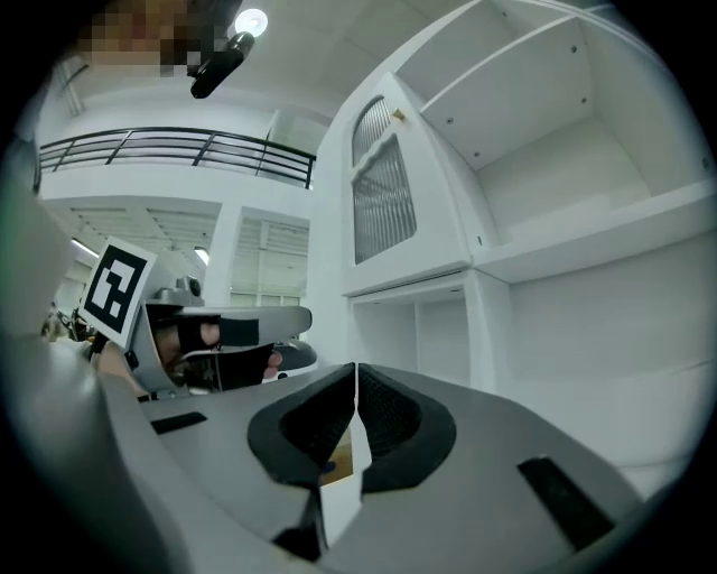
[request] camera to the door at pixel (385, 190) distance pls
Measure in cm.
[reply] 30.7 cm
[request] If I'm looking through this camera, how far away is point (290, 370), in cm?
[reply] 79.0 cm
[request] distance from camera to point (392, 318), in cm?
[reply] 45.1 cm
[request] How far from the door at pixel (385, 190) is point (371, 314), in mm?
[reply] 283 mm
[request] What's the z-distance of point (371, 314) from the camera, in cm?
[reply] 41.4 cm
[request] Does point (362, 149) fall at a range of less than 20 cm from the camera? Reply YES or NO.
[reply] NO
